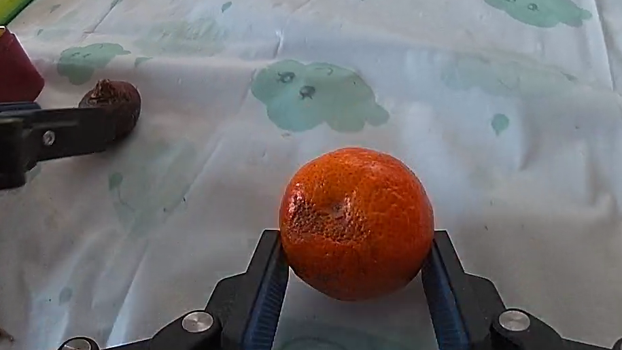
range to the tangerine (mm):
101
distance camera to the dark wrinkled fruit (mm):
181
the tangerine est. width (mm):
40
